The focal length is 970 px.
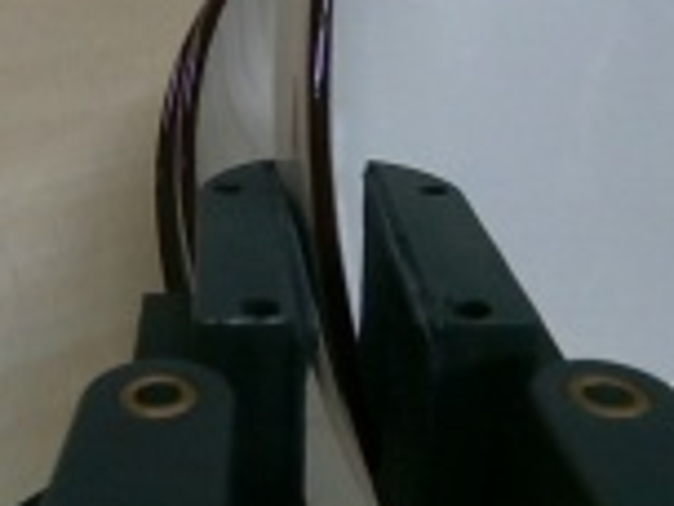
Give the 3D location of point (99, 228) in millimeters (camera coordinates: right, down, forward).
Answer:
(-43, -4, 169)

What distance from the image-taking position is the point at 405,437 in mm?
83

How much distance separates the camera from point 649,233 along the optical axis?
0.181m

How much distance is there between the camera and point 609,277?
6.92 inches

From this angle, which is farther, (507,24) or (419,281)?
(507,24)

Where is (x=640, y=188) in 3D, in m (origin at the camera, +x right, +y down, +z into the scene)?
(0.054, -0.012, 0.179)

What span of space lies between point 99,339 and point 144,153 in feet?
0.134

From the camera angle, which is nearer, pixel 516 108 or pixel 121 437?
pixel 121 437

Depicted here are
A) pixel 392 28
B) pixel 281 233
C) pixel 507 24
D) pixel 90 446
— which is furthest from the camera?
pixel 507 24

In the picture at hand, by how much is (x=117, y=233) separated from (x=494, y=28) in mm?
74

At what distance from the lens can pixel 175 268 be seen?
0.544ft

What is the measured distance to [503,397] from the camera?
0.254 ft

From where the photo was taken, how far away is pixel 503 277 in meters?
0.084

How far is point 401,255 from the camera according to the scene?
0.287 feet

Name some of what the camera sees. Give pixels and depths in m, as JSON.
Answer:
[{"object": "top plate", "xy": [645, 24], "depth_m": 0.176}]

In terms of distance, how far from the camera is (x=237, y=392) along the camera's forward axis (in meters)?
0.079

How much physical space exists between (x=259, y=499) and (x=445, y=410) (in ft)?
0.057
